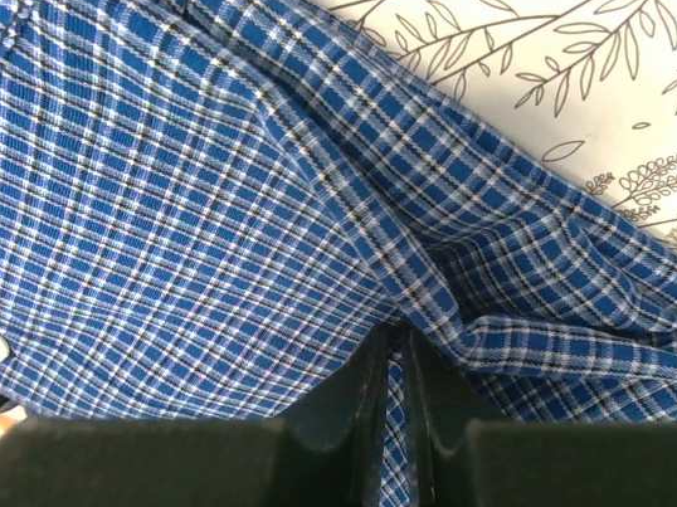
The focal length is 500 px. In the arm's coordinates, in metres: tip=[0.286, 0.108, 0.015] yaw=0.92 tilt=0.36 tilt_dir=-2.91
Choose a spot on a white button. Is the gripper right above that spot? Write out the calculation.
White button: pixel (4, 349)
Where the gripper would land: (395, 335)
Gap right in the picture ≈ -0.155 m
Gap up in the picture ≈ -0.034 m
Picture right, in the arm's axes = (cos(yaw), sin(yaw)) = (cos(0.92), sin(0.92)) = (0.606, 0.796)
Picture up, in the arm's axes = (-sin(yaw), cos(yaw)) = (-0.796, 0.606)
Move = gap right · picture right + gap up · picture up = -0.155 · (0.606, 0.796) + (-0.034) · (-0.796, 0.606) = (-0.067, -0.144) m
Target = tip + move = (0.286, 0.108) + (-0.067, -0.144) = (0.219, -0.036) m
Length of the move = √((-0.067)² + (-0.144)²) = 0.159 m
Lined up (within 0.02 m)? 0.159 ≥ 0.02, so no
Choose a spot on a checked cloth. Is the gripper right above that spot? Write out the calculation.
Checked cloth: pixel (233, 190)
Where the gripper would land: (395, 335)
Gap right in the picture ≈ -0.044 m
Gap up in the picture ≈ 0.043 m
Picture right, in the arm's axes = (cos(yaw), sin(yaw)) = (cos(0.92), sin(0.92)) = (0.606, 0.796)
Picture up, in the arm's axes = (-sin(yaw), cos(yaw)) = (-0.796, 0.606)
Move = gap right · picture right + gap up · picture up = -0.044 · (0.606, 0.796) + 0.043 · (-0.796, 0.606) = (-0.061, -0.009) m
Target = tip + move = (0.286, 0.108) + (-0.061, -0.009) = (0.225, 0.099) m
Length of the move = √((-0.061)² + (-0.009)²) = 0.062 m
Lined up (within 0.02 m)? 0.062 ≥ 0.02, so no
